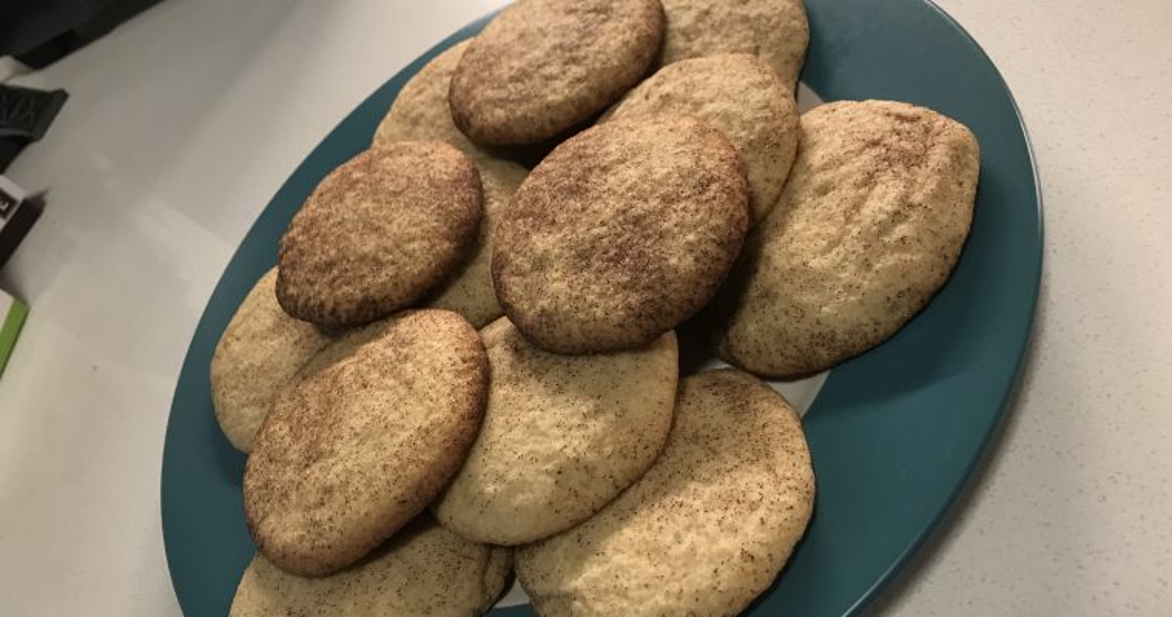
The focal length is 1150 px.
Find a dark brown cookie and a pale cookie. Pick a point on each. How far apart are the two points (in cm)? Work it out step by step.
Dark brown cookie: pixel (622, 233), depth ~ 29.3 cm
Pale cookie: pixel (852, 236), depth ~ 28.4 cm
Gap in the image plane ~ 5.6 cm
Depth gap = 29.3 - 28.4 = 0.9 cm
Distance = sqrt(gap in the image plane**2 + depth gap**2) = sqrt(5.6**2 + 0.9**2) = 5.7 cm
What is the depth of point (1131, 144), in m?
0.317
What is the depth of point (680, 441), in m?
0.291
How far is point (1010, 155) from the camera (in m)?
0.287
